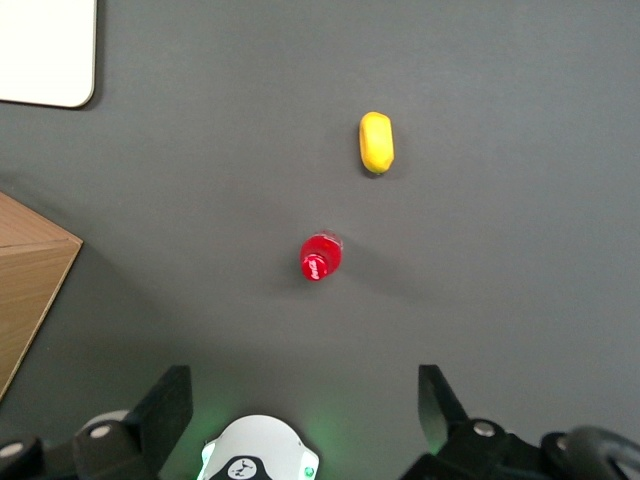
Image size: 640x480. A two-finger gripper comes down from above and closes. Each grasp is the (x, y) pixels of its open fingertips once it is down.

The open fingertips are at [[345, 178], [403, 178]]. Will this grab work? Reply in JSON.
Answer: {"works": false, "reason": "slips"}

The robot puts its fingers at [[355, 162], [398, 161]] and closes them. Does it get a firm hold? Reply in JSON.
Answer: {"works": true}

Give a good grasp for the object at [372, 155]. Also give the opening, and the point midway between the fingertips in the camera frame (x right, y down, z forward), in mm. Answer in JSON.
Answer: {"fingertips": [[353, 147], [397, 141]], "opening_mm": 62, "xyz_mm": [72, -136, 549]}

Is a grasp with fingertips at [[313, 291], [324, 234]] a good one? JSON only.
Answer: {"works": true}

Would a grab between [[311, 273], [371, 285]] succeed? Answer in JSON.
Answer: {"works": false, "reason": "finger_hits_object"}

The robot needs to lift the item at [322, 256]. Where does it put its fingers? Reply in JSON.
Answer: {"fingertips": [[286, 260], [344, 258]]}

